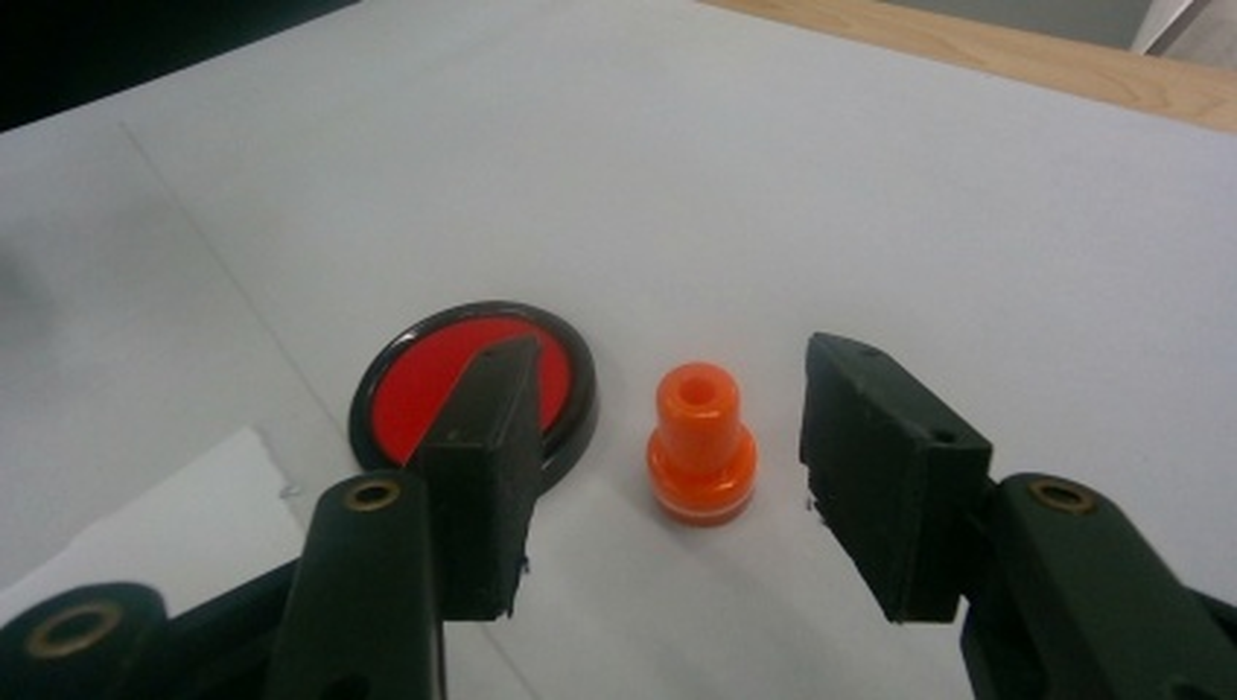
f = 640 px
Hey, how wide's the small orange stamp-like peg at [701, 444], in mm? 25 mm
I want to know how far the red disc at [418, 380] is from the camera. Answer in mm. 180 mm
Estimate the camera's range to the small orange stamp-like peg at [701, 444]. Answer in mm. 137 mm
